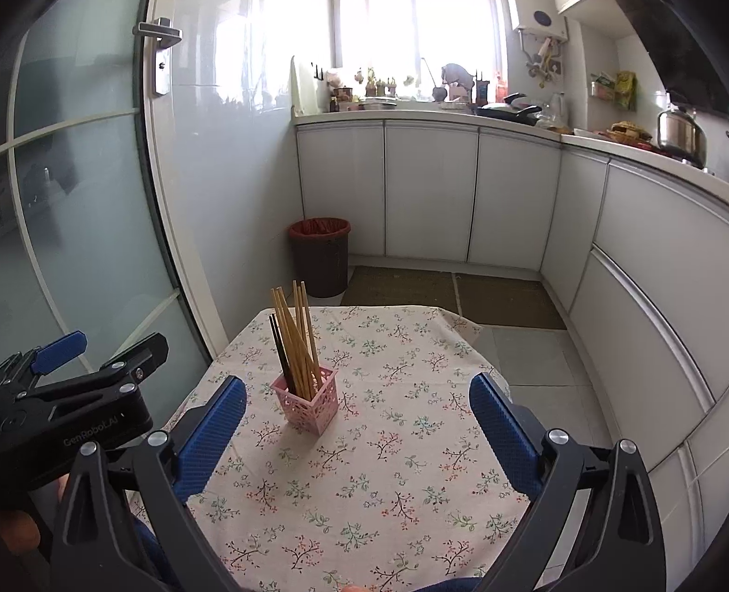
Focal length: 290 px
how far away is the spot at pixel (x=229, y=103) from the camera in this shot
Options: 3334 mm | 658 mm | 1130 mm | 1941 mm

658 mm

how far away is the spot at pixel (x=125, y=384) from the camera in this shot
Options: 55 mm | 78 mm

78 mm

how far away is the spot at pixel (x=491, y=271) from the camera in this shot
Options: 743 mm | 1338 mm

1338 mm

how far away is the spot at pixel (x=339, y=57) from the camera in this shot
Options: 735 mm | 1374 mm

1374 mm

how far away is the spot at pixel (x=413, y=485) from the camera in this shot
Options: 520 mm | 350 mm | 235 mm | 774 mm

350 mm

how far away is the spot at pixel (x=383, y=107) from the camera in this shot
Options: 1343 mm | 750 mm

1343 mm

